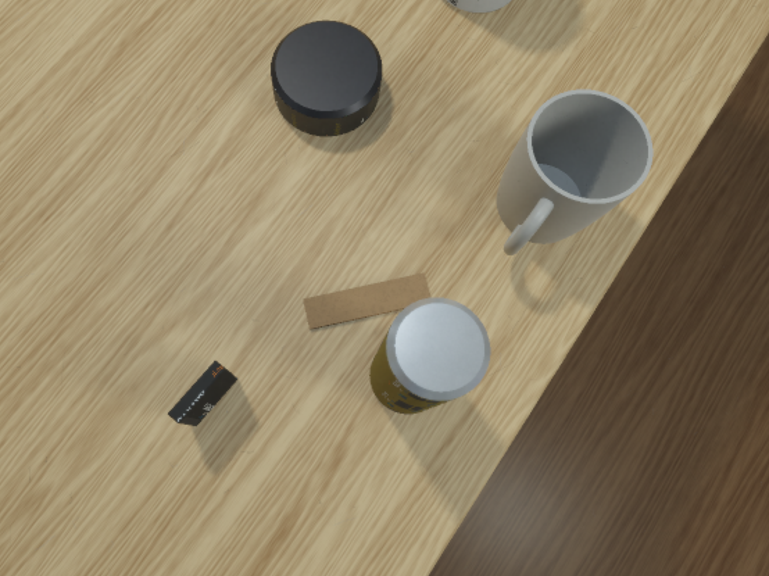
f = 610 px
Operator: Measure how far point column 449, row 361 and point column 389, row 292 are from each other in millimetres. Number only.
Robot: 148
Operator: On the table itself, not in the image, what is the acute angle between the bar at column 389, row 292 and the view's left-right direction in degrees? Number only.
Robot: 14
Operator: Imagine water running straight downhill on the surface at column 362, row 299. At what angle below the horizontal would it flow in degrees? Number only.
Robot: 0
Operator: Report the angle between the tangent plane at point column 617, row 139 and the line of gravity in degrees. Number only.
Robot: 1
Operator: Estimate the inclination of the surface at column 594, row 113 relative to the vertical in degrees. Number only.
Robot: 1
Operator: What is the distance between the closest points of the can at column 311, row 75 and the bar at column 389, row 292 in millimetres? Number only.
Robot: 123
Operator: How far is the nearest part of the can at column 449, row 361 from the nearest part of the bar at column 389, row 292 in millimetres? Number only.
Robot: 22
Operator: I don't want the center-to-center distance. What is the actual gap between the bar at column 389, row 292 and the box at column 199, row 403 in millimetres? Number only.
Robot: 62
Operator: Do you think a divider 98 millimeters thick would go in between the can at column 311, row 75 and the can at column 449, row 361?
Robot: Yes
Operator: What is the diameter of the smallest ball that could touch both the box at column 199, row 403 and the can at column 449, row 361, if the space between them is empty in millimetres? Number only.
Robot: 93
